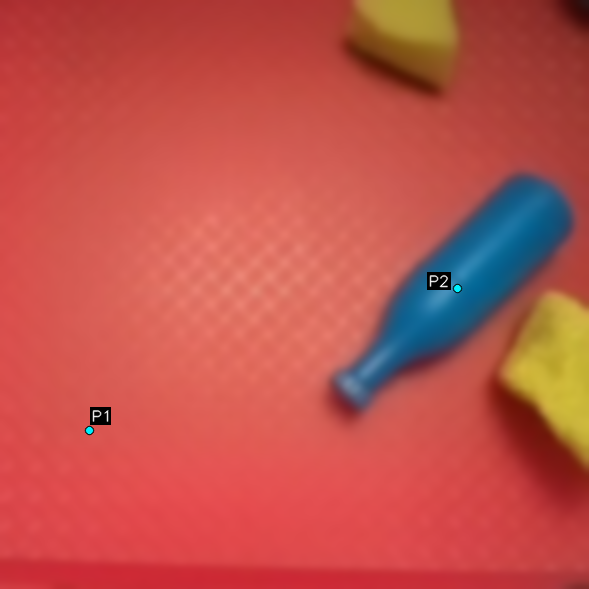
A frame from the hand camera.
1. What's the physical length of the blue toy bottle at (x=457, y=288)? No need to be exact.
5 inches
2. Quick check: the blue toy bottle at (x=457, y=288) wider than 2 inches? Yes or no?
no
